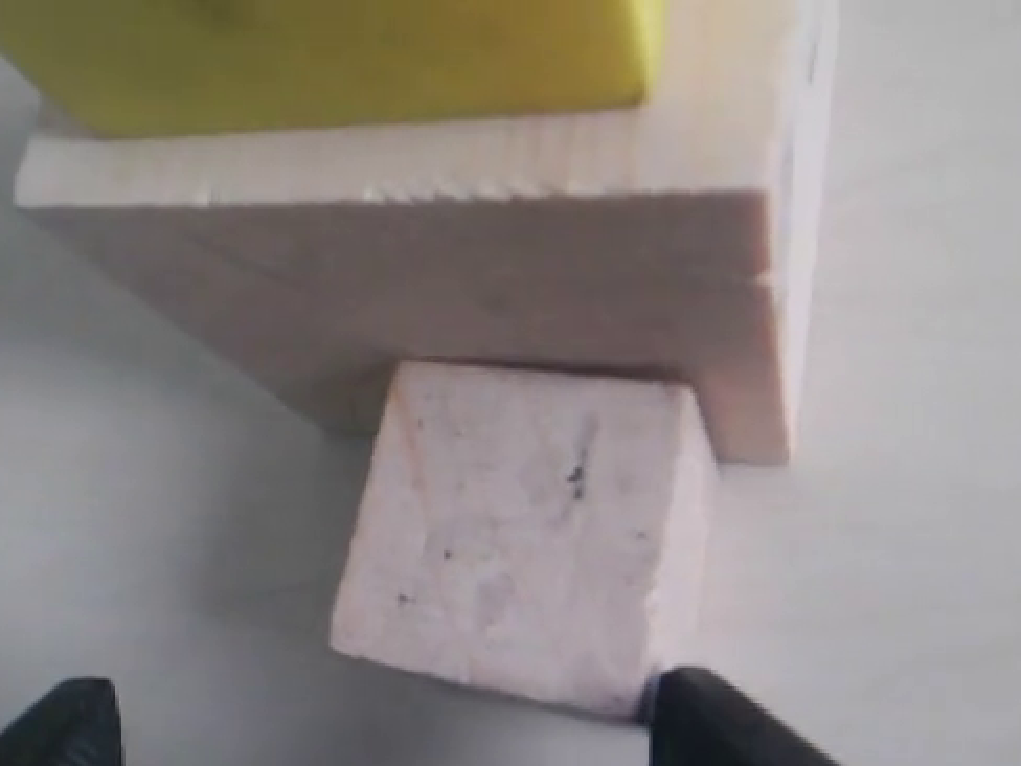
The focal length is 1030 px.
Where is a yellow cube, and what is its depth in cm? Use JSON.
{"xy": [137, 68], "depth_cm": 9.8}
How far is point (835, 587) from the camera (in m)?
0.15
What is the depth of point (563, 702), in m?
0.12
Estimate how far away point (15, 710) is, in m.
0.20
